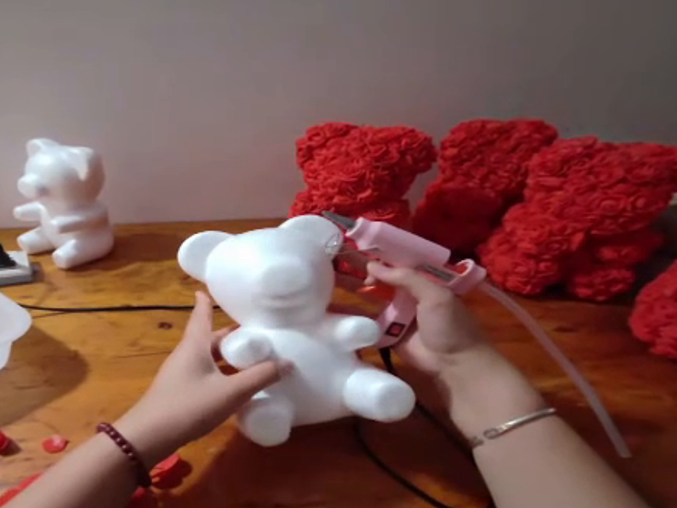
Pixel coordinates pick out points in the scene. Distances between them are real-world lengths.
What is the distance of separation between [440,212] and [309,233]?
473 mm

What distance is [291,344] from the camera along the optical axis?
0.332 metres

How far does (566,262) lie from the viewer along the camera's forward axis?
26.29 inches

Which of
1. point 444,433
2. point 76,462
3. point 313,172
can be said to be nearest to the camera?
point 76,462

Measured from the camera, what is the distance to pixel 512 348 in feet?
1.854

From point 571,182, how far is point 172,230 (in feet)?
1.734

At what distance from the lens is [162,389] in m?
0.275

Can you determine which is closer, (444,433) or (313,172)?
(444,433)

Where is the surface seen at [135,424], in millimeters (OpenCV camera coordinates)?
(-114, 129, 250)

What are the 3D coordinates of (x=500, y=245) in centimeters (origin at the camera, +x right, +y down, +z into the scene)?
(19.7, -1.0, 70.7)

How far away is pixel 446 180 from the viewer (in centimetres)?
77.8

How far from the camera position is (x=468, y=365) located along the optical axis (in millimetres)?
354

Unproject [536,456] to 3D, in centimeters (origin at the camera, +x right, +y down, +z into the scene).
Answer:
(11.6, 16.4, 32.2)

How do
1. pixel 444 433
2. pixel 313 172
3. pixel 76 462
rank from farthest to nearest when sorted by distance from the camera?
pixel 313 172, pixel 444 433, pixel 76 462

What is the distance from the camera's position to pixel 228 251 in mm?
349

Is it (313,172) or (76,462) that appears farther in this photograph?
(313,172)

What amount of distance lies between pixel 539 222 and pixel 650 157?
0.125m

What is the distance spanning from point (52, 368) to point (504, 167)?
647 millimetres

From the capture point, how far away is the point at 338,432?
0.384 metres

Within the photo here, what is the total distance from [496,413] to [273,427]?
148 mm

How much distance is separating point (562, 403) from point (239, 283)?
0.340m

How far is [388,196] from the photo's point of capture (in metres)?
0.629
